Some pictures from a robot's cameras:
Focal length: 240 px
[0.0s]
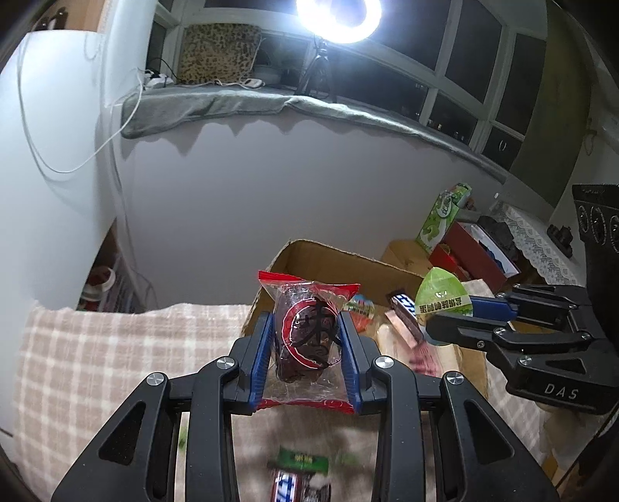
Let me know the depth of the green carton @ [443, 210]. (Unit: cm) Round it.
81
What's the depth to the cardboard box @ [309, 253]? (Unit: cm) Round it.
29
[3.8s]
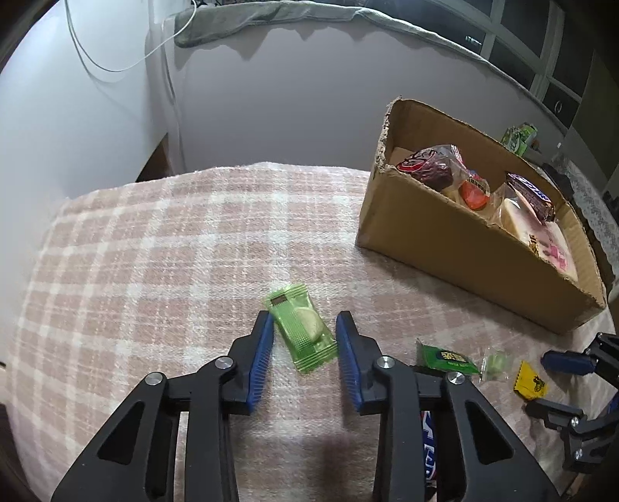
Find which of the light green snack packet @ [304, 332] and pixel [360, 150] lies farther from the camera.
pixel [360, 150]
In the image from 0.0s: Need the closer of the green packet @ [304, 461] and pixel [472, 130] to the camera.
green packet @ [304, 461]
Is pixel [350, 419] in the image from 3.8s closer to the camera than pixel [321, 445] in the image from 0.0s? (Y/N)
Y
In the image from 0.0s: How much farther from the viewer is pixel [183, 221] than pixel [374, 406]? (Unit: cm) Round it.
55
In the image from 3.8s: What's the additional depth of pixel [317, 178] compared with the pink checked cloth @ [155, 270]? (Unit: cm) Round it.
6
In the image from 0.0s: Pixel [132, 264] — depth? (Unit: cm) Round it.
65
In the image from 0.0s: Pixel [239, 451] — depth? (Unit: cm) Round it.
15
